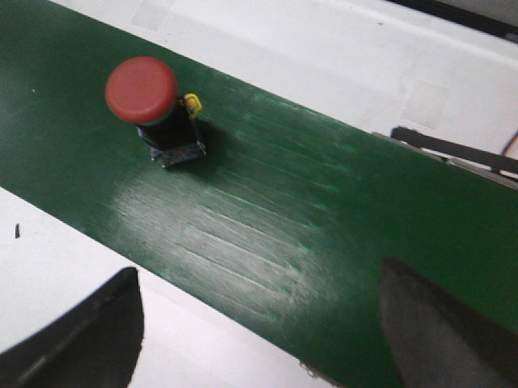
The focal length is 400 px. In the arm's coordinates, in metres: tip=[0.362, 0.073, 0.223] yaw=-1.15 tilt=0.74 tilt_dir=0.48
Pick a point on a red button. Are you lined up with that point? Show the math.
Red button: at (141, 86)
Going straight down, the gripper lands at: (278, 319)
Offset right in the image ≈ -0.060 m
Offset up in the image ≈ 0.105 m
Image right, in the arm's axes = (cos(yaw), sin(yaw)) = (cos(-1.15), sin(-1.15)) = (0.408, -0.913)
Image up, in the arm's axes = (-sin(yaw), cos(yaw)) = (0.913, 0.408)
Move = offset right × image right + offset up × image up = -0.060 × (0.408, -0.913) + 0.105 × (0.913, 0.408) = (0.071, 0.098) m
New position = tip + move = (0.362, 0.073) + (0.071, 0.098) = (0.433, 0.171) m
Distance to move = √(0.071² + 0.098²) = 0.121 m
Lined up (within 0.02 m)? 0.121 ≥ 0.02, so no
